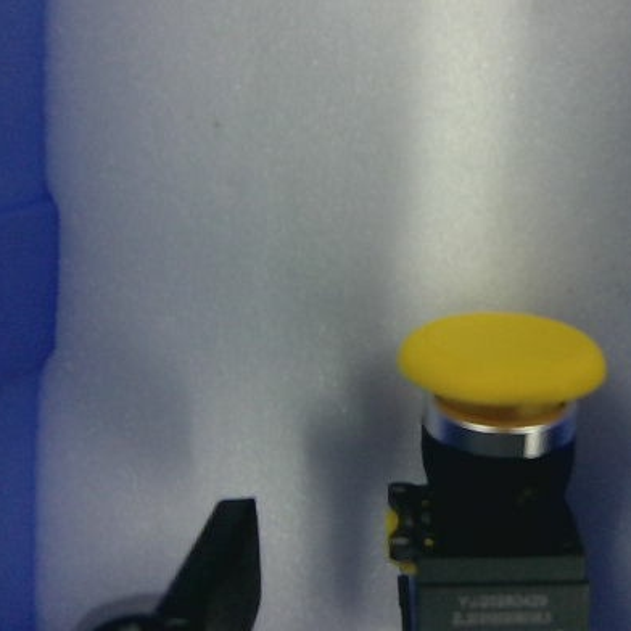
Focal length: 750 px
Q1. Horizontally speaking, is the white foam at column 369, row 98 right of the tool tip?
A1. nope

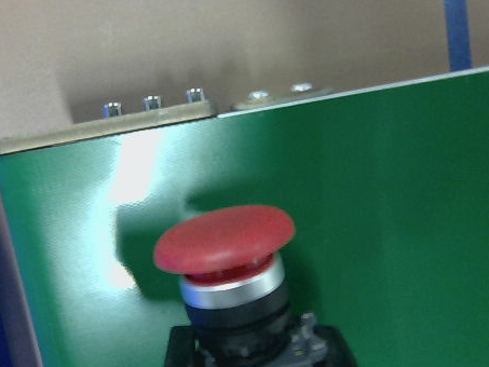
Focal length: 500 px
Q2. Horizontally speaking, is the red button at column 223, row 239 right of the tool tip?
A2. nope

